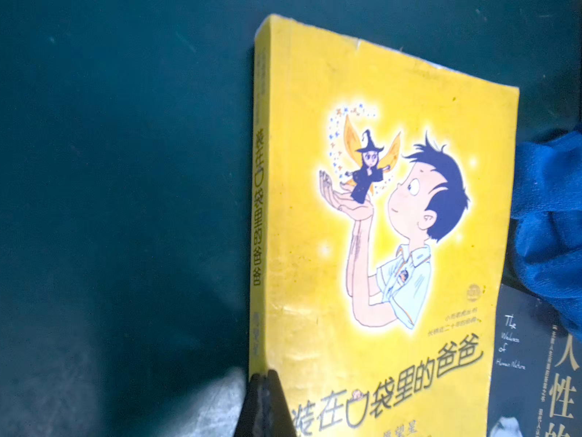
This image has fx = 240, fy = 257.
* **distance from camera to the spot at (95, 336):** 73 millimetres
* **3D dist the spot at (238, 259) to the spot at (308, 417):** 65 millimetres
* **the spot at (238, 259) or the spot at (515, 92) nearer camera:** the spot at (238, 259)
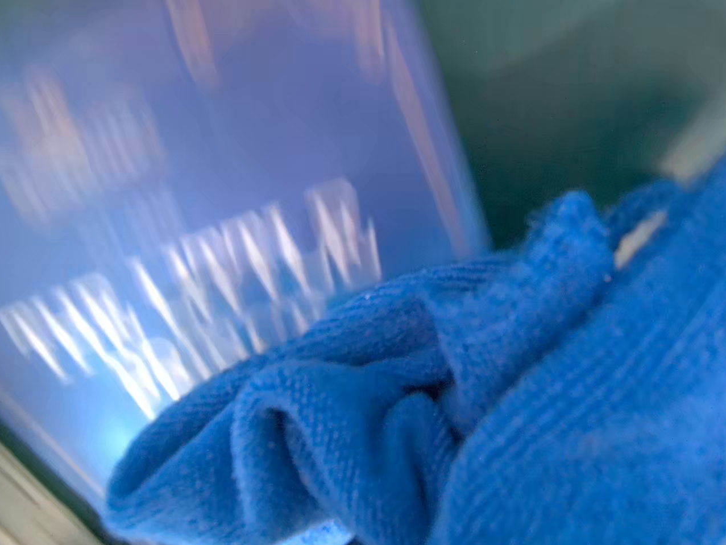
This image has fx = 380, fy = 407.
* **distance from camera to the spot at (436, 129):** 77 millimetres
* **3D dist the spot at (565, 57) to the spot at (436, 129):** 27 millimetres
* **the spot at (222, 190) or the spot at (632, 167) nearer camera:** the spot at (632, 167)
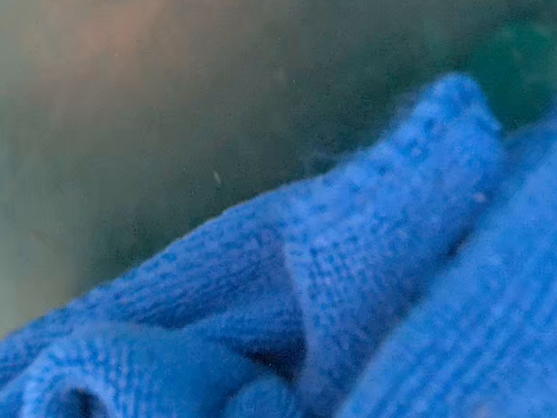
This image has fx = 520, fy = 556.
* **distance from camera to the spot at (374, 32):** 82 millimetres
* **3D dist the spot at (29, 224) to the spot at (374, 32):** 70 millimetres
